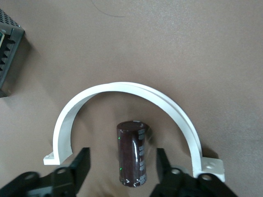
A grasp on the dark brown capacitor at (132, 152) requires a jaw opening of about 2.5 centimetres.
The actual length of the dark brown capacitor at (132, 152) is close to 6.4 centimetres.
